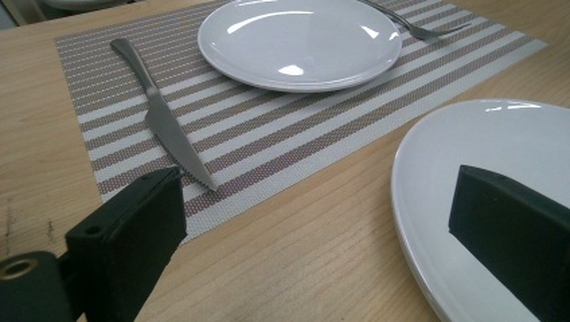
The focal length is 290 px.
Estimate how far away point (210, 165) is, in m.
0.202
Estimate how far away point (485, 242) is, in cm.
8.1
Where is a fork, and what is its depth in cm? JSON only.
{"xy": [422, 34], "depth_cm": 32.2}
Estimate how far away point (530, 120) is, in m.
0.211
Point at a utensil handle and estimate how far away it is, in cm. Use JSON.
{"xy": [121, 44], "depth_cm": 29.2}
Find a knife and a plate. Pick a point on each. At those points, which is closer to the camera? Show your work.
Knife: pixel (160, 121), depth ≈ 22.2 cm
Plate: pixel (285, 44), depth ≈ 29.9 cm
Compare the depths: 22.2 < 29.9
Closer to the camera: knife
